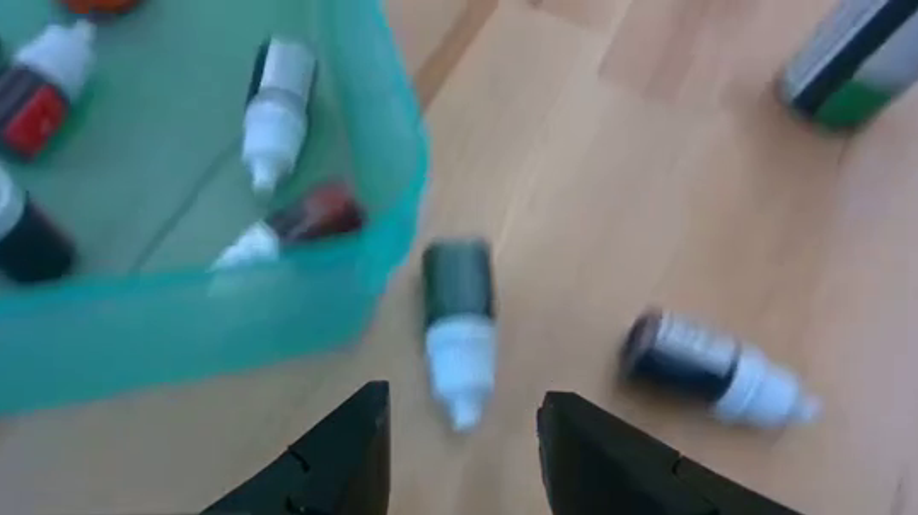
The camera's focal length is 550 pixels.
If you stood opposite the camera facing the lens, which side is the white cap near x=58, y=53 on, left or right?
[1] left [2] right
[2]
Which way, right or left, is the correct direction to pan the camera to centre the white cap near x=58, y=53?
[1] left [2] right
[1]
